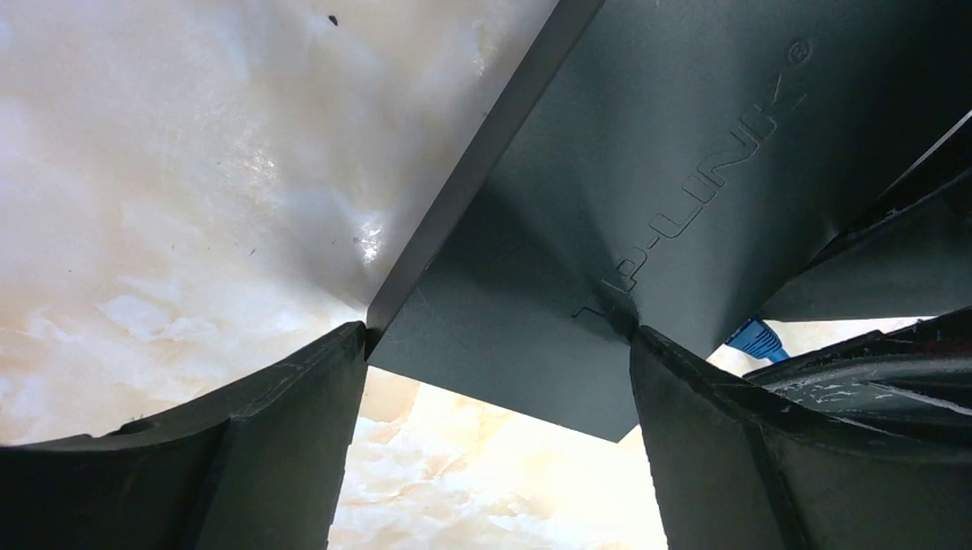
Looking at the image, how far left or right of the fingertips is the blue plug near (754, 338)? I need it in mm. right by 90
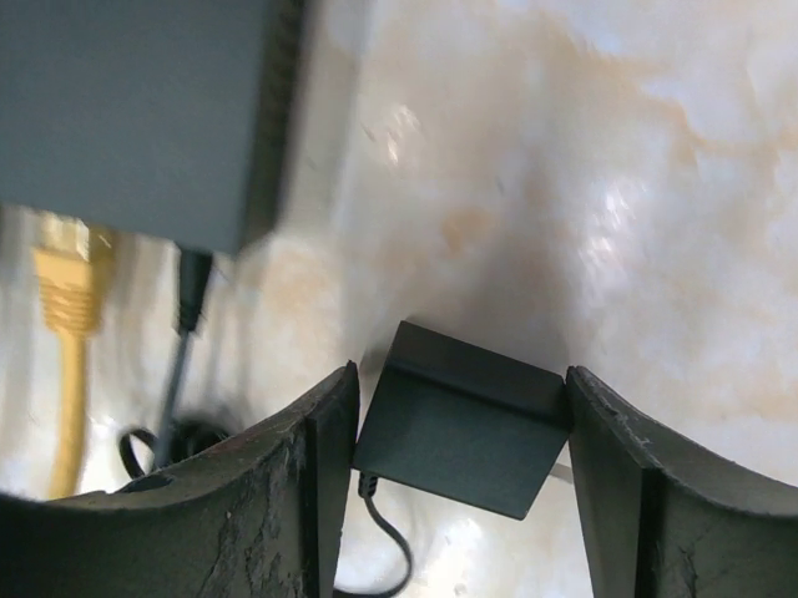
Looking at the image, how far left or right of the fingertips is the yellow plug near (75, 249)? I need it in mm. left by 91
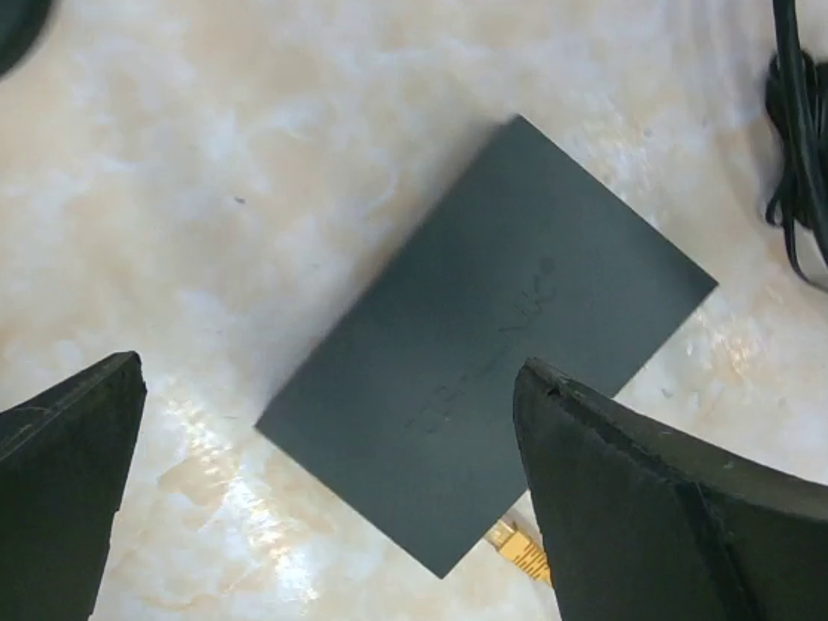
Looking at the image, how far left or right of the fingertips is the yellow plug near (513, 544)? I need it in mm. right by 83
